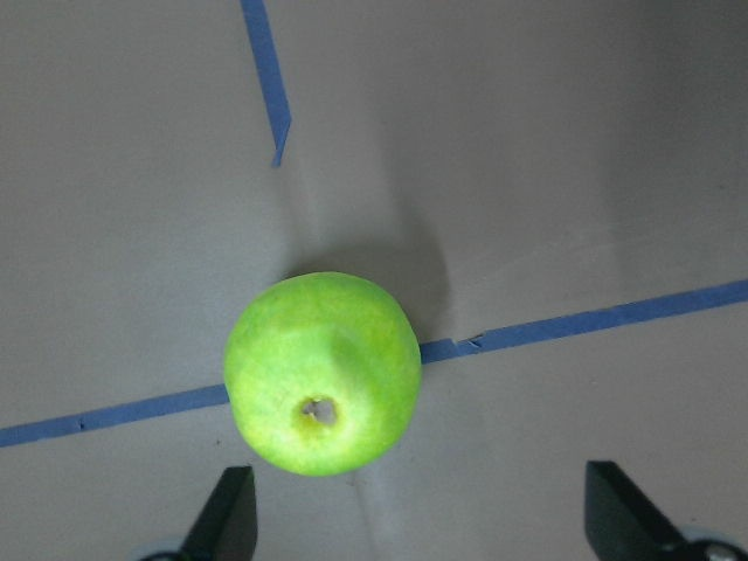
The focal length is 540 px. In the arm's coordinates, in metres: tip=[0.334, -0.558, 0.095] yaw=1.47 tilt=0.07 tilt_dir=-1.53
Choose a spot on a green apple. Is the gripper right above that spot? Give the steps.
Green apple: pixel (323, 355)
Spot straight below the gripper: (416, 417)
Gap right in the image: about -0.033 m
Gap up in the image: about 0.028 m
Image right, in the arm's axes = (cos(yaw), sin(yaw)) = (cos(1.47), sin(1.47)) = (0.101, 0.995)
Image up, in the arm's axes = (-sin(yaw), cos(yaw)) = (-0.995, 0.101)
Move = gap right * image right + gap up * image up = -0.033 * (0.101, 0.995) + 0.028 * (-0.995, 0.101) = (-0.031, -0.030) m
New position = tip + move = (0.334, -0.558) + (-0.031, -0.030) = (0.303, -0.588) m
Length of the move = sqrt((-0.031)^2 + (-0.030)^2) = 0.043 m
Lined up (within 0.02 m)? 0.043 >= 0.02, so no
